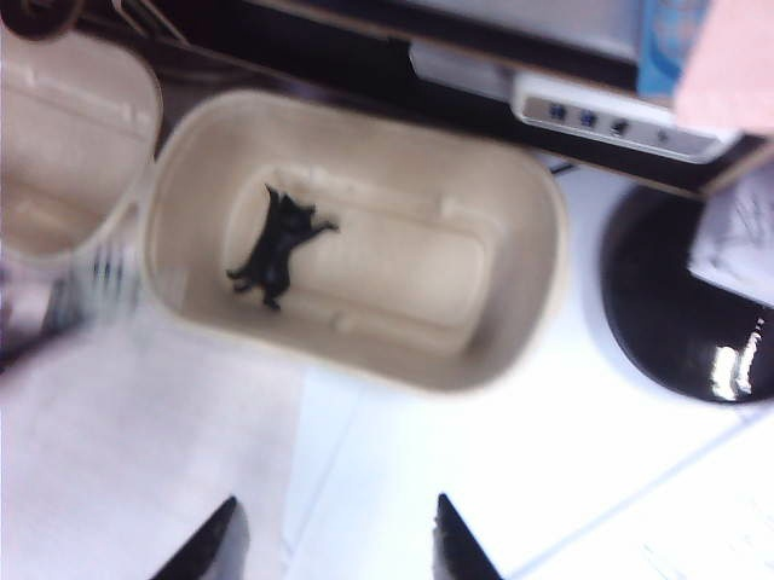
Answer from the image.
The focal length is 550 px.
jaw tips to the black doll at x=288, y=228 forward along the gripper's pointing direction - 188 mm
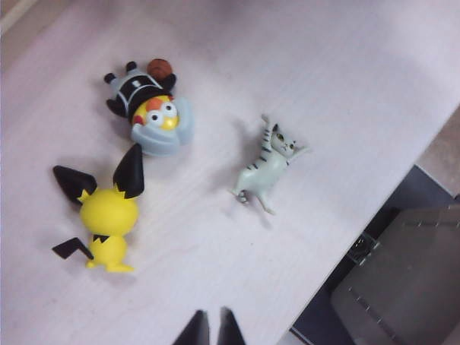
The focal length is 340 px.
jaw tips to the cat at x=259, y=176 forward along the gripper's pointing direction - 131 mm
